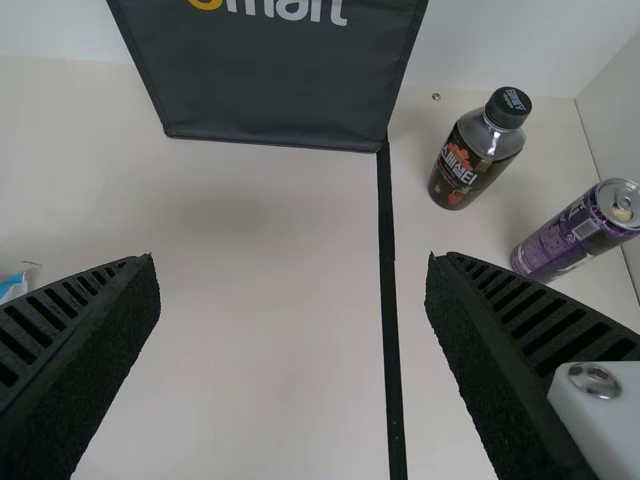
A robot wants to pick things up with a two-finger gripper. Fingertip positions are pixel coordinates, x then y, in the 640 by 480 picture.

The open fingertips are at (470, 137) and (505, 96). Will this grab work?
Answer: Yes

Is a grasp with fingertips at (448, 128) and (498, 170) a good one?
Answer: No

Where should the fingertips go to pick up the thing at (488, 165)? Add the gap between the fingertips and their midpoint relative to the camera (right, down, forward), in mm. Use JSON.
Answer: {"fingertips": [[470, 93], [531, 147]], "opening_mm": 87, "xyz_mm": [187, -125, 406]}

